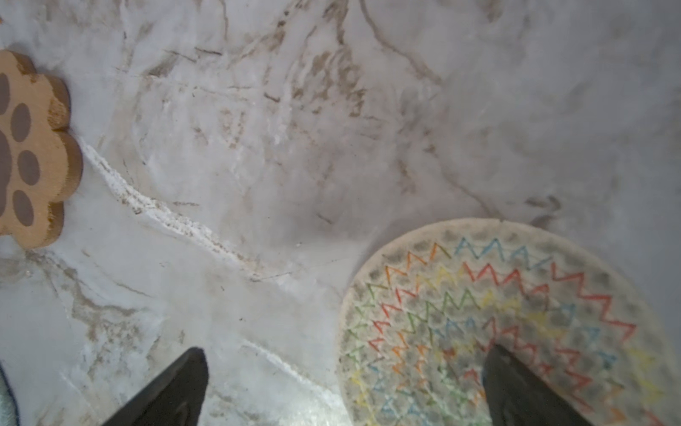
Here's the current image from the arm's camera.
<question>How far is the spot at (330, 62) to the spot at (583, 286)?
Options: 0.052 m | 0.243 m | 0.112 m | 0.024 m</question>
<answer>0.112 m</answer>
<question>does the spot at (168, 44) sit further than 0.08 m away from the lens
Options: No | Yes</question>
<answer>Yes</answer>
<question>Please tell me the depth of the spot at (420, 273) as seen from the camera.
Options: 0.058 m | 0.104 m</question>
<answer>0.104 m</answer>
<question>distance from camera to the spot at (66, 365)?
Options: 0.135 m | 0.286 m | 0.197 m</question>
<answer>0.197 m</answer>
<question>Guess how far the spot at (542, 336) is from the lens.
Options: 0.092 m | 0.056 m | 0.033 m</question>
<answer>0.092 m</answer>
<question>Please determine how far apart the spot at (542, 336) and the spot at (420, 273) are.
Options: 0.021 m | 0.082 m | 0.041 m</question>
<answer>0.041 m</answer>
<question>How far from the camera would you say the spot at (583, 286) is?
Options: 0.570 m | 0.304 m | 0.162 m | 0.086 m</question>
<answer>0.086 m</answer>
